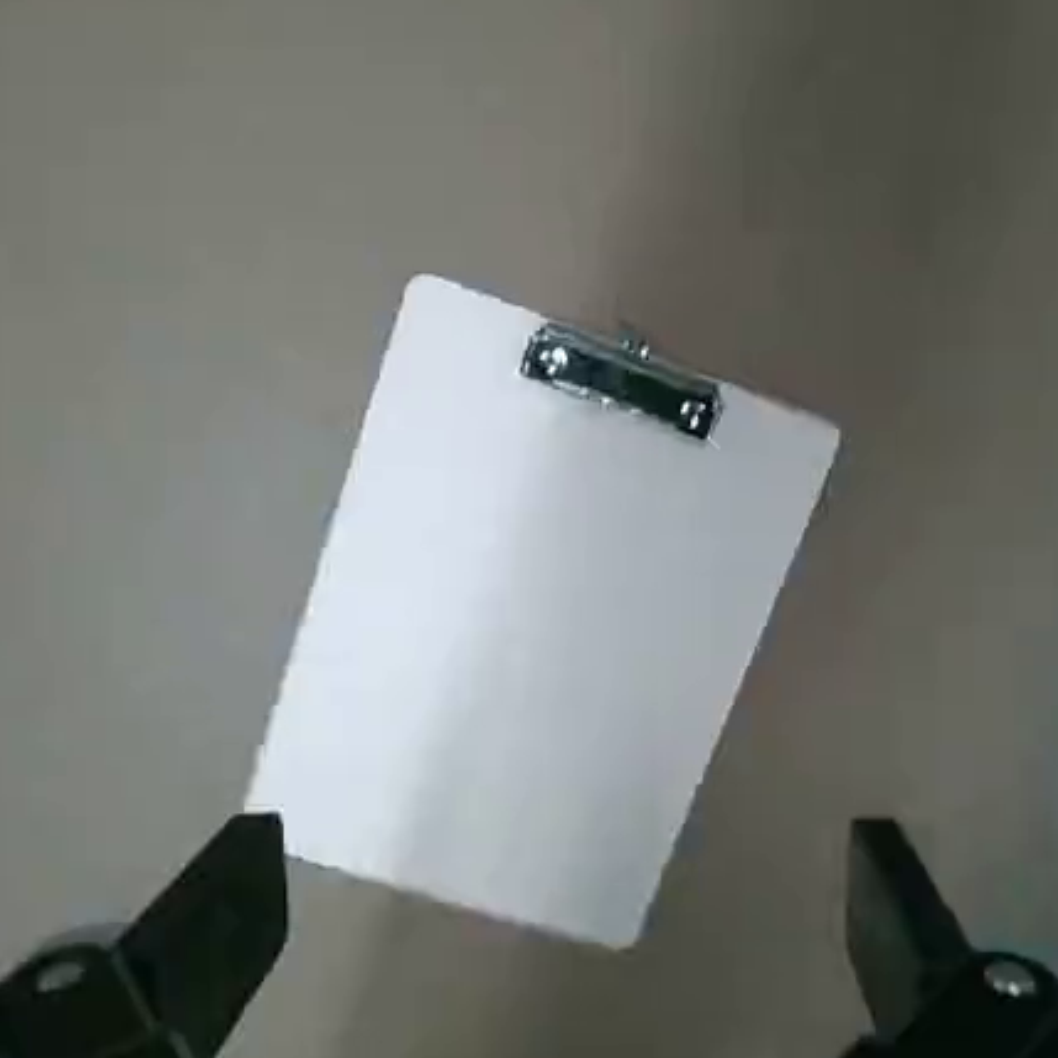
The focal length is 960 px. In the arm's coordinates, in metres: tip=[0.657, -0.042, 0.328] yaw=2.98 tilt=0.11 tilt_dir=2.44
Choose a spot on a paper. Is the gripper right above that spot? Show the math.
Paper: at (536, 635)
Where the gripper would land: (557, 506)
Gap right in the picture ≈ -0.013 m
Gap up in the picture ≈ -0.066 m
Picture right, in the arm's axes = (cos(yaw), sin(yaw)) = (cos(2.98), sin(2.98)) = (-0.987, 0.161)
Picture up, in the arm's axes = (-sin(yaw), cos(yaw)) = (-0.161, -0.987)
Move = gap right × picture right + gap up × picture up = -0.013 × (-0.987, 0.161) + (-0.066) × (-0.161, -0.987) = (0.023, 0.063) m
New position = tip + move = (0.657, -0.042) + (0.023, 0.063) = (0.680, 0.021) m
Length of the move = √(0.023² + 0.063²) = 0.067 m
Lined up (within 0.02 m)? 0.067 ≥ 0.02, so no
